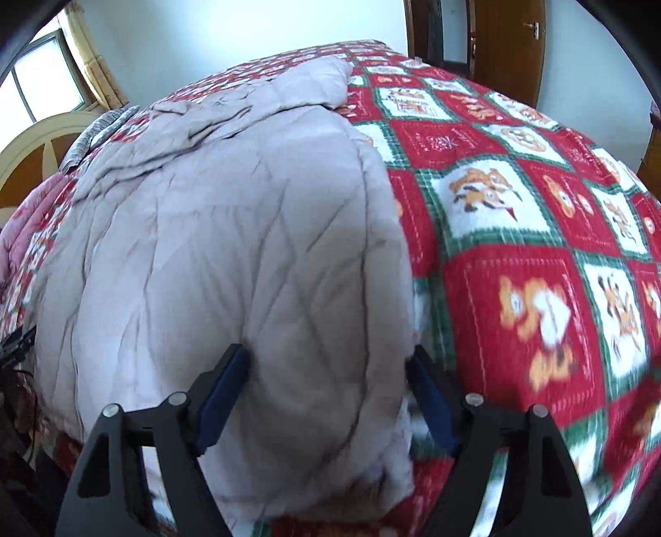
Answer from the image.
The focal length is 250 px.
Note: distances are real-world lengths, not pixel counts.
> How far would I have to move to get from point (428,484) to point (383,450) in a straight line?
3.3 centimetres
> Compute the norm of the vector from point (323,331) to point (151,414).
7.8 centimetres
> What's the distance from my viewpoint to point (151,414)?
6.2 centimetres
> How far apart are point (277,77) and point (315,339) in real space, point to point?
34.8 centimetres
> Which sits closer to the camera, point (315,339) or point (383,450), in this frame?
point (383,450)
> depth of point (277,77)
26.1 centimetres
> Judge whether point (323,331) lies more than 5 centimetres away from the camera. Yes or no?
yes
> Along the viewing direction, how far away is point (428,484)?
7.8 centimetres
